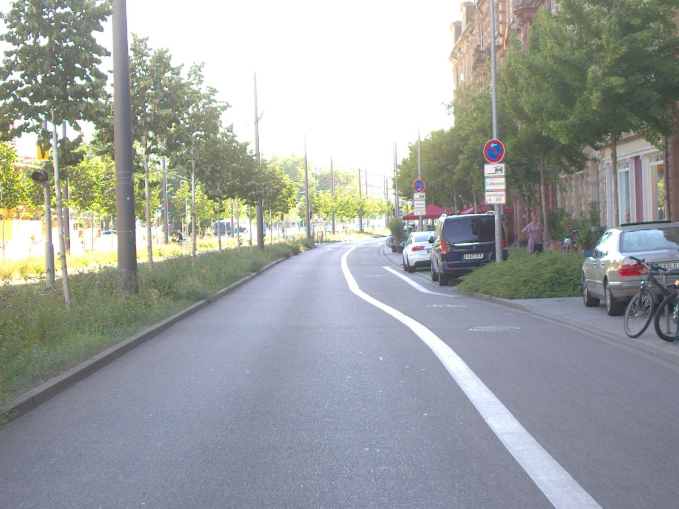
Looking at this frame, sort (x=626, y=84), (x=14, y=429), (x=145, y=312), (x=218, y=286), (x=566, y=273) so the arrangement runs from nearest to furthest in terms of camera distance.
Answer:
(x=14, y=429)
(x=145, y=312)
(x=626, y=84)
(x=566, y=273)
(x=218, y=286)

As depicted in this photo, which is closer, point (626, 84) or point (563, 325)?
point (563, 325)

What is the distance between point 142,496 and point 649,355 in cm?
1007

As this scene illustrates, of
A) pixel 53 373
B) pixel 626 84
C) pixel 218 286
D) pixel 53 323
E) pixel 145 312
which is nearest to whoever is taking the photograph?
pixel 53 373

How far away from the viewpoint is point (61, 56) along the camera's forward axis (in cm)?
2126

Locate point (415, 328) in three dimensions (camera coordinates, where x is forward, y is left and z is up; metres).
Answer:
(23.13, -1.20, -1.16)

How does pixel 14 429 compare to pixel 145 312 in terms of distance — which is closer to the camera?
pixel 14 429

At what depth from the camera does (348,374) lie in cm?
1577

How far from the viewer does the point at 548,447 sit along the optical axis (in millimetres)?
10484

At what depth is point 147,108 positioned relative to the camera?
31033 millimetres

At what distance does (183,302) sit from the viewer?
26515 millimetres

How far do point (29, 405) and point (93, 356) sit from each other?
3.94m

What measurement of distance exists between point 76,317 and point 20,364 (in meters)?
5.21

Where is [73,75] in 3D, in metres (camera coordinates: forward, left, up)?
(21.64, 3.92, 2.62)

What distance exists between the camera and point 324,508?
8278 mm

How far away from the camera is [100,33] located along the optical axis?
70.3 feet

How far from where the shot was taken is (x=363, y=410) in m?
12.7

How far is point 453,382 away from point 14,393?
485cm

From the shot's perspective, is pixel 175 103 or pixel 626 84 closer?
pixel 626 84

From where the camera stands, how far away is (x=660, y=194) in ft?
164

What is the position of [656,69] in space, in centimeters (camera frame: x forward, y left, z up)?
(3124, -676, 391)

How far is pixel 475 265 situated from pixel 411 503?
30.9m

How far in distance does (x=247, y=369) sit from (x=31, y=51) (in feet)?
25.2
